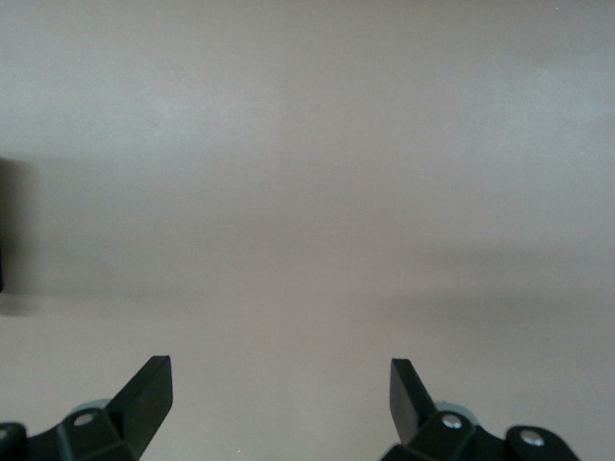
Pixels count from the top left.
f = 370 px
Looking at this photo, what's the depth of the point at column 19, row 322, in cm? Somewhere near 60.6 centimeters.
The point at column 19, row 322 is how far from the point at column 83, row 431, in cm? ~66.1 centimeters
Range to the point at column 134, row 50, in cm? Maybe 52.3 centimeters.
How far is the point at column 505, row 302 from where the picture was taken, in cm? 56.4 centimeters from the camera.
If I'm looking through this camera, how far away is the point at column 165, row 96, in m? About 0.532 meters from the camera.
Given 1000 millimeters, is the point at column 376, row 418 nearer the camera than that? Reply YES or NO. YES
